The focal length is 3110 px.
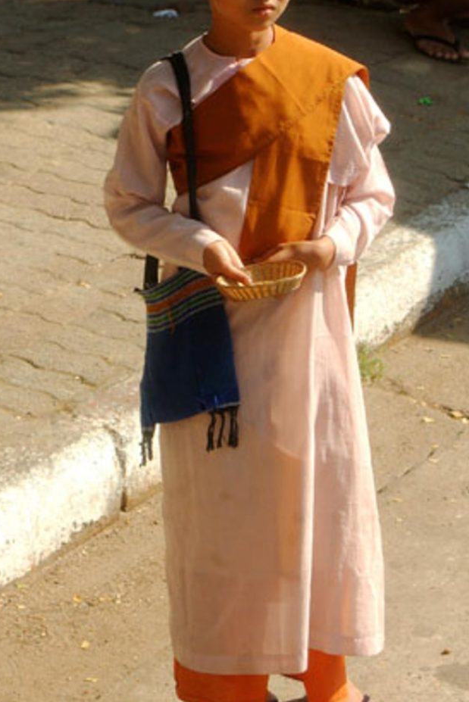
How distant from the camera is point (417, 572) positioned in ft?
24.6

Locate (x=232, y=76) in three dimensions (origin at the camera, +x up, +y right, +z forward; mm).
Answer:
(497, -3, 5618)

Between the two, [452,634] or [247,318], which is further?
[452,634]

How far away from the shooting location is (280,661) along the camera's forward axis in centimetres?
583

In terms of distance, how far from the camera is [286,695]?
6.56 m

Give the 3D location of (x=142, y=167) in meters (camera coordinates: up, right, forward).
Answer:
(0.34, -0.17, 5.70)

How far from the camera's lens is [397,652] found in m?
6.84

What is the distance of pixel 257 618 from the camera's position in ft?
19.1

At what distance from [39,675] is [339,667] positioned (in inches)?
32.8

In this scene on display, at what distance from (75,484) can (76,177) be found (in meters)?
3.81

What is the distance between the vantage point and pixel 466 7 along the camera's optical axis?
14.6m

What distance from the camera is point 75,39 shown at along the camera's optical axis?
1414 centimetres

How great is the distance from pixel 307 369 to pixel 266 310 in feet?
0.45

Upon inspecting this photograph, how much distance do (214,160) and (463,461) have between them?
3123 mm

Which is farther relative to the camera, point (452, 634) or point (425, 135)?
point (425, 135)

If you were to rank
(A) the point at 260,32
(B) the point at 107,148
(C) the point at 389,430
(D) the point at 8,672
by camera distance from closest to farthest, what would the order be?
(A) the point at 260,32
(D) the point at 8,672
(C) the point at 389,430
(B) the point at 107,148

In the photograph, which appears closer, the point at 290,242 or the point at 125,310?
the point at 290,242

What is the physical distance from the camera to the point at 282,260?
557cm

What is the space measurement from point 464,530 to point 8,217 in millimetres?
3077

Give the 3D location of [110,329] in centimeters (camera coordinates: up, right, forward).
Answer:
(6, -36, 905)

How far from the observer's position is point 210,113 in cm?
559

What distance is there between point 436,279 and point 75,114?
234 centimetres

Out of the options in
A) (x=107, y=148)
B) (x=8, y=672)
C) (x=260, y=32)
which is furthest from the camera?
(x=107, y=148)
